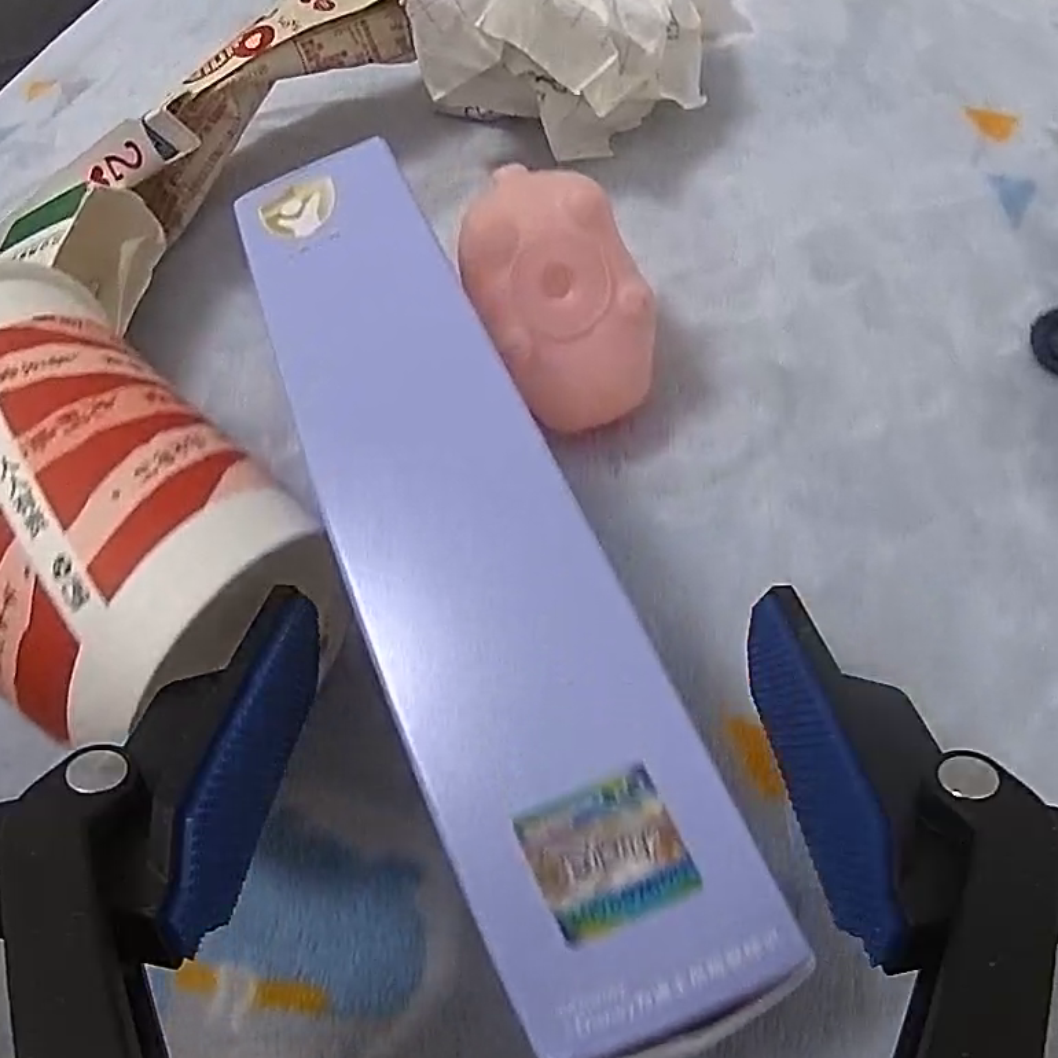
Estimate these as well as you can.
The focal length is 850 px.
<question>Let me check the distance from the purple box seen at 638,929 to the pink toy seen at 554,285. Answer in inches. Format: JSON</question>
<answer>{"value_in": 4.1}</answer>
